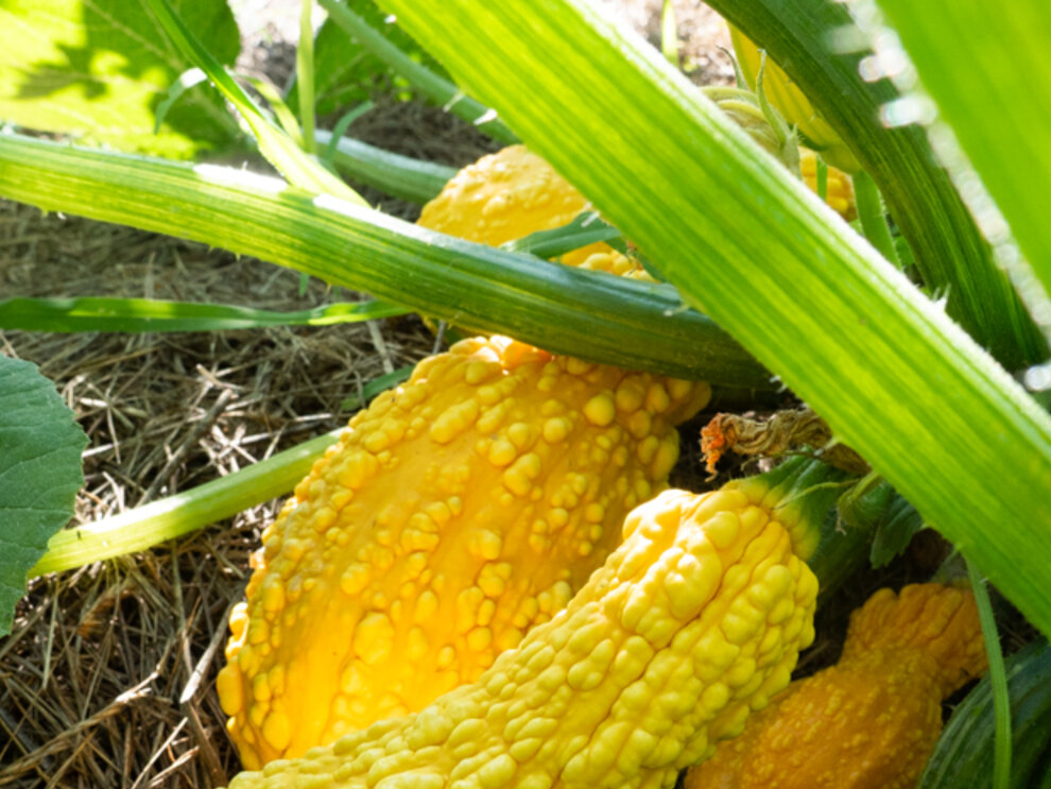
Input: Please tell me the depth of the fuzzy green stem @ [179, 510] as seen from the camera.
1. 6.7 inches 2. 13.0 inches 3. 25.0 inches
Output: 3
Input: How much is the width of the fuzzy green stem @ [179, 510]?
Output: 0.5 inches.
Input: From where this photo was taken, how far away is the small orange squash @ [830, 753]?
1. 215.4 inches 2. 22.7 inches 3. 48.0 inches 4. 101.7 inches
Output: 2
